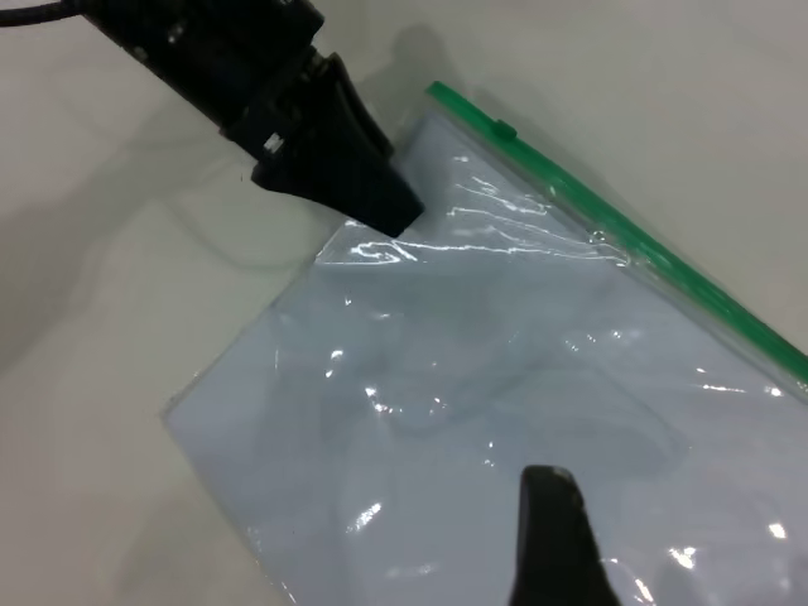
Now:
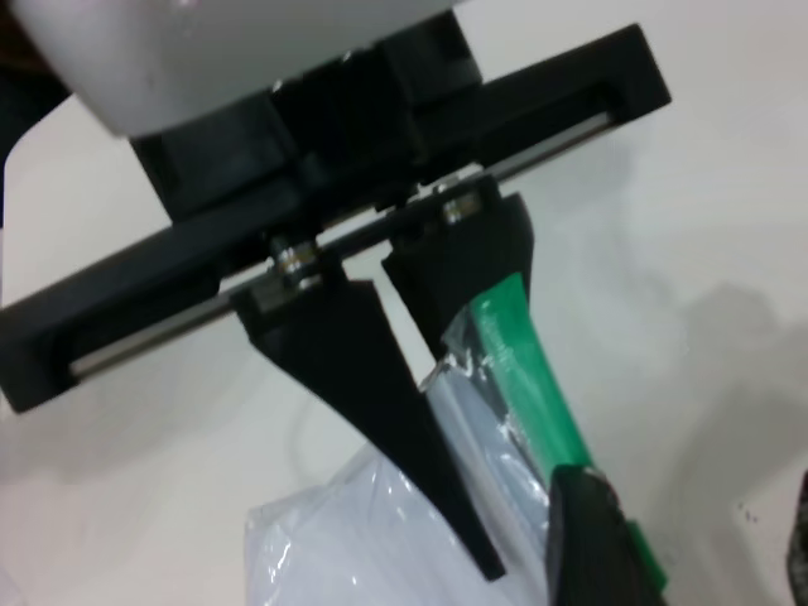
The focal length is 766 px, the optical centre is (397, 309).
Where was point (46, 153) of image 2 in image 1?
out of view
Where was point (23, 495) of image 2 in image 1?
out of view
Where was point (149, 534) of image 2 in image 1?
[29, 455]
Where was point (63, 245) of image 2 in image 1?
out of view
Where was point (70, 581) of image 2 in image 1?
out of view
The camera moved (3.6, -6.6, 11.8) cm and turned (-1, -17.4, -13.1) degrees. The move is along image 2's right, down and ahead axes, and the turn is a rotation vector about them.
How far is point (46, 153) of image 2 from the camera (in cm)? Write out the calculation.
Same point in image 1: out of view, so can't triangulate
Estimated depth ≈ 60.8 cm
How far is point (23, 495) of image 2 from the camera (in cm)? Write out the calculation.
Same point in image 1: out of view, so can't triangulate
Estimated depth ≈ 42.7 cm
